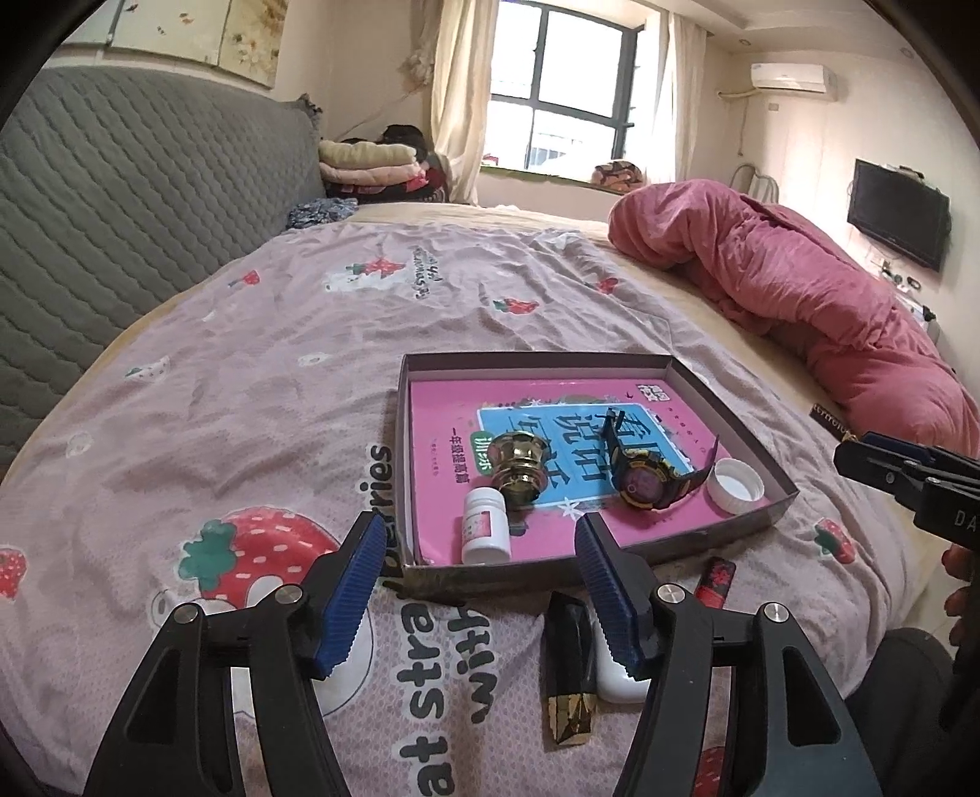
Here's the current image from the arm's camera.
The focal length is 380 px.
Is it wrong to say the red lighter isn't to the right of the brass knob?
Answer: yes
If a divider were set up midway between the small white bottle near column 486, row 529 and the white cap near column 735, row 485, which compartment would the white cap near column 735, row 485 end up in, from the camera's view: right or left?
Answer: right
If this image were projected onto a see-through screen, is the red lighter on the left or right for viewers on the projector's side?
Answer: right
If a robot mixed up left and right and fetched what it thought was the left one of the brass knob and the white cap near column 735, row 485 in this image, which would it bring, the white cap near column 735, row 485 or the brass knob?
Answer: the white cap
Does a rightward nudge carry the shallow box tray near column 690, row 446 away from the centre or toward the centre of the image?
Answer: away from the centre
